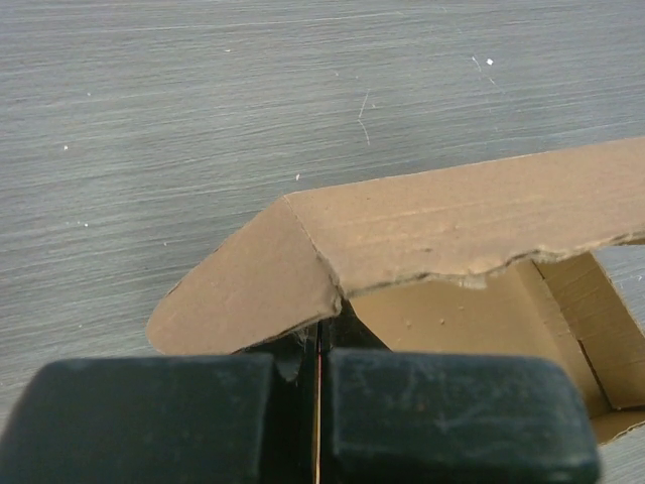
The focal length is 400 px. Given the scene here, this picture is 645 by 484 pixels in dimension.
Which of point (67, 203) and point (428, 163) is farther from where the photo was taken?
point (428, 163)

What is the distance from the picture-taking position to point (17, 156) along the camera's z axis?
12.96 inches

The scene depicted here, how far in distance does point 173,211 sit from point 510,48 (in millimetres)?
408

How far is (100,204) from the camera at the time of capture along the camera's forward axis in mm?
333

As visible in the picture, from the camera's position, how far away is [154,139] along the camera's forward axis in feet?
1.157

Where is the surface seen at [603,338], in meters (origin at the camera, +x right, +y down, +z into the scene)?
(0.240, 0.081, 0.334)

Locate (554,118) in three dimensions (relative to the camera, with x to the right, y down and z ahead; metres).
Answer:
(0.258, -0.140, 0.436)

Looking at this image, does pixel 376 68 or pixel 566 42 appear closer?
pixel 376 68

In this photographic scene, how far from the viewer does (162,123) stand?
35.7 cm

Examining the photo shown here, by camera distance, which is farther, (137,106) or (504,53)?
(504,53)

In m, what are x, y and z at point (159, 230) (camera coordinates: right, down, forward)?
(-0.140, -0.012, 0.337)

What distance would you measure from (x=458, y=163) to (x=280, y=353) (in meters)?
0.366

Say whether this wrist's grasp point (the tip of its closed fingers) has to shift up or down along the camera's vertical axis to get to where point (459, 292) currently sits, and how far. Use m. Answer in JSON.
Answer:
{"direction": "down", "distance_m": 0.029}

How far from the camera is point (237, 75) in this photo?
0.381m

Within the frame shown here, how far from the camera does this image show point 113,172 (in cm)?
34.0

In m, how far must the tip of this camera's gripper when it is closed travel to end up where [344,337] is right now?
0.056

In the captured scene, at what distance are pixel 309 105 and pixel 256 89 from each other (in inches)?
2.11

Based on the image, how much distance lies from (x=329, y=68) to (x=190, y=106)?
14.3cm

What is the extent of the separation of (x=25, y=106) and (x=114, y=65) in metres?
0.083

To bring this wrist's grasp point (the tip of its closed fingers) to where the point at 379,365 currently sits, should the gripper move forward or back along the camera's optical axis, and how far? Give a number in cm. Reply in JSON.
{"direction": "back", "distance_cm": 11.2}

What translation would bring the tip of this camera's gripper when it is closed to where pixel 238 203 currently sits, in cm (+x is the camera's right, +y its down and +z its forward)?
(-7.4, -5.3, 20.4)

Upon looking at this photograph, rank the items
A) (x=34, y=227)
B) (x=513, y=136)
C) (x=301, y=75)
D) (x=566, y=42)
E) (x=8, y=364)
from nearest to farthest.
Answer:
1. (x=8, y=364)
2. (x=34, y=227)
3. (x=301, y=75)
4. (x=513, y=136)
5. (x=566, y=42)

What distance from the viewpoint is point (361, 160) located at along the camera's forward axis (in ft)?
1.258

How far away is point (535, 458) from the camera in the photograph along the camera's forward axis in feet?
0.097

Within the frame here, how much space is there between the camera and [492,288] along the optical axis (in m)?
0.375

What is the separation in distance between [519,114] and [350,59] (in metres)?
0.195

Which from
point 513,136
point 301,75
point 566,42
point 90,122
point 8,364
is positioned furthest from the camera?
point 566,42
